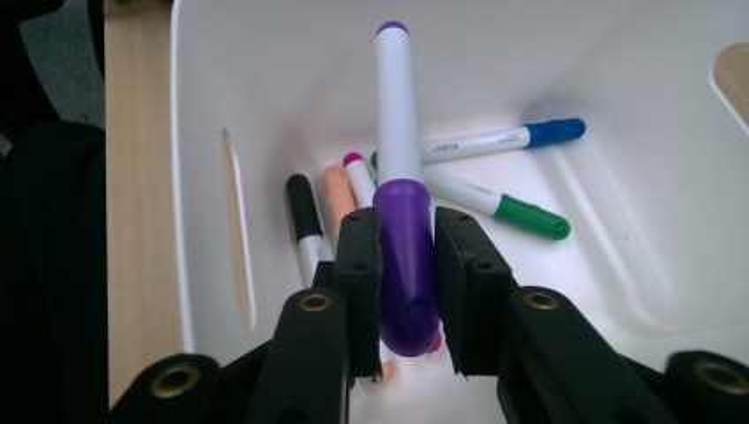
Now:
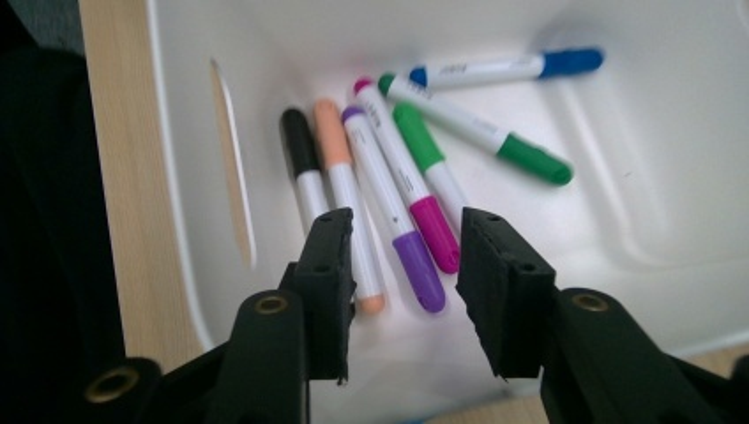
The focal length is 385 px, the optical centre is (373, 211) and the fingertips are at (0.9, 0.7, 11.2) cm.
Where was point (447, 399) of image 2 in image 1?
out of view
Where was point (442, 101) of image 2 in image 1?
[438, 171]
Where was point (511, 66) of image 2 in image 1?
[502, 137]
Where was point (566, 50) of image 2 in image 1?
[549, 121]
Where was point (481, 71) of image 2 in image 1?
[474, 143]
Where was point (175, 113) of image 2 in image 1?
[190, 173]
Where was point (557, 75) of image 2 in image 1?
[545, 144]
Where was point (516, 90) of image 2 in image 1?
[508, 159]
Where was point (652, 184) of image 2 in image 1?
[650, 243]
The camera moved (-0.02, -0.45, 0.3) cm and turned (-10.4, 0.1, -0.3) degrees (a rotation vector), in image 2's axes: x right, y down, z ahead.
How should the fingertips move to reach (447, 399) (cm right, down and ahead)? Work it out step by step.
In image 1: out of view, so can't triangulate
Depth by eye ~ 21.5 cm
Right of the camera = (x - centre x) * depth / focal length = (447 - 373) * 21.5 / 385 = 4.1 cm
Down from the camera = (y - centre y) * depth / focal length = (399 - 211) * 21.5 / 385 = 10.5 cm
Offset = (right, down, depth) - fingertips = (4.1, 10.5, 21.5) - (0.9, 0.7, 11.2) = (3.2, 9.8, 10.3) cm
If I closed now, would that point be between the fingertips? no
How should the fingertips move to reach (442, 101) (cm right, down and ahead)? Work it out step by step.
In image 1: (438, 171)
Lens distortion: small
With the camera's turn undone = (438, 171) rotated by (10.4, -0.1, 0.3) degrees = (440, 99)
Parallax in x = 440 - 442 = -2 px, too small to triangulate
Depth by eye ~ 24.6 cm
Right of the camera = (x - centre x) * depth / focal length = (442 - 373) * 24.6 / 385 = 4.4 cm
Down from the camera = (y - centre y) * depth / focal length = (101 - 211) * 24.6 / 385 = -7.0 cm
Offset = (right, down, depth) - fingertips = (4.4, -7.0, 24.6) - (0.9, 0.7, 11.2) = (3.5, -7.7, 13.4) cm
If I closed now, would that point be between the fingertips? no
